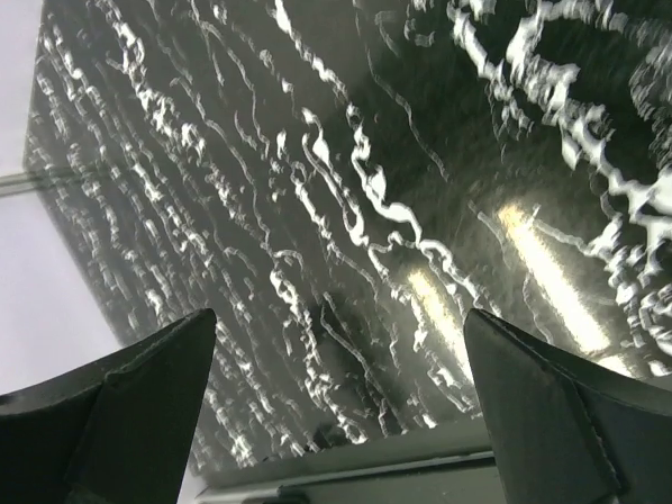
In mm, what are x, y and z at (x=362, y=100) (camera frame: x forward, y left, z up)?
(330, -20, 112)

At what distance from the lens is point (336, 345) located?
436 millimetres

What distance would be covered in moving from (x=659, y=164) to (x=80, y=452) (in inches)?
10.72

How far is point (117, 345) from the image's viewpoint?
86.8 centimetres

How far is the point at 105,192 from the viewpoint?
2.220 ft

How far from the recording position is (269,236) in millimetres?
451

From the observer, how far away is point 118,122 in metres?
0.580

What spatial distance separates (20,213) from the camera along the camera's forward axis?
0.891 m

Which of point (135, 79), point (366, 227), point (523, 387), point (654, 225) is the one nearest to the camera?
point (523, 387)

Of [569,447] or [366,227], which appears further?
[366,227]

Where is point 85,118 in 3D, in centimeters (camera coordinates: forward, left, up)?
(64.0, 36.1, 19.2)

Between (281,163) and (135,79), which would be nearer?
(281,163)

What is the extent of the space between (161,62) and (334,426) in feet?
1.441

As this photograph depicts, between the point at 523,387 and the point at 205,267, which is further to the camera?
the point at 205,267

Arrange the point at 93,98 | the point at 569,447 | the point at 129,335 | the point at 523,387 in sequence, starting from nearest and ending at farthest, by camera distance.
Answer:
the point at 569,447 → the point at 523,387 → the point at 93,98 → the point at 129,335

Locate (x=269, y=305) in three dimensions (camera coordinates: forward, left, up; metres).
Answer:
(0.488, 0.074, -0.059)

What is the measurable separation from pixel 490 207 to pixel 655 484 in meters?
0.247

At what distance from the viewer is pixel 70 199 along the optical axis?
78.0 cm

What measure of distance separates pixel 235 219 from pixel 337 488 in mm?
336

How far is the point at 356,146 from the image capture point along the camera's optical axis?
34.7 cm

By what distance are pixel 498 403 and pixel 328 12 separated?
30.4 centimetres

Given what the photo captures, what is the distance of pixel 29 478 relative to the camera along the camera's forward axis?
6.3 cm

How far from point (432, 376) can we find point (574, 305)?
137 mm
